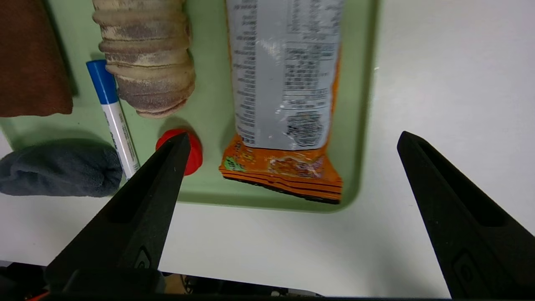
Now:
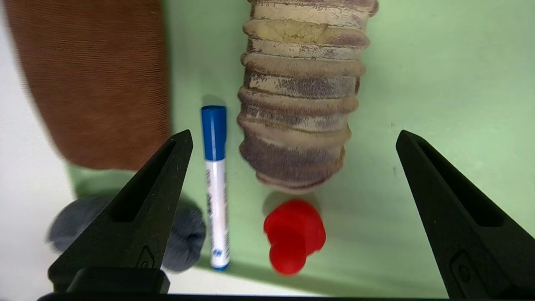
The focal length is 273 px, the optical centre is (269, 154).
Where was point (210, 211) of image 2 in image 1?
[116, 147]
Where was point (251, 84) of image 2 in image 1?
[100, 36]
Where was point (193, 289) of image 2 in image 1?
hidden
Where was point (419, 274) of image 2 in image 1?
hidden
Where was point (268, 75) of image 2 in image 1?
[107, 26]
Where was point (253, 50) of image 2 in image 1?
[95, 8]
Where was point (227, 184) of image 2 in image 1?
[125, 124]
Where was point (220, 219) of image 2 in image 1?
[125, 152]
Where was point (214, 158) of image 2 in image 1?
[107, 102]
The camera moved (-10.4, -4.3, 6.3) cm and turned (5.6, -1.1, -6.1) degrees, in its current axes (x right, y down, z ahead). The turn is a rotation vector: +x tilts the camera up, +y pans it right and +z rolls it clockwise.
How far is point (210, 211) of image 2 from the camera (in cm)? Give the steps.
Same point in image 1: (116, 147)
Lens distortion: small
Without the rotation = (116, 147) rotated by (-5.6, 1.1, 6.1) degrees = (123, 158)
Parallax in x = 123 - 210 = -87 px
Pixels from centre = 123 - 269 = -146 px
Depth = (focal length × move right - pixels from centre × move ahead) / parallax = (273 × (-10.4) - (-146) × 6.3) / (-87) = (-2839.2 - (-919.8)) / (-87) = -1919.4 / (-87) = 22.1 cm
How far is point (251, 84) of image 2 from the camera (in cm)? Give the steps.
Same point in image 1: (100, 36)
Lens distortion: small
Without the rotation = (100, 36) rotated by (-5.6, 1.1, 6.1) degrees = (125, 52)
Parallax in x = 125 - 251 = -126 px
Pixels from centre = 125 - 269 = -144 px
Depth = (focal length × move right - pixels from centre × move ahead) / parallax = (273 × (-10.4) - (-144) × 6.3) / (-126) = (-2839.2 - (-907.2)) / (-126) = -1932 / (-126) = 15.3 cm
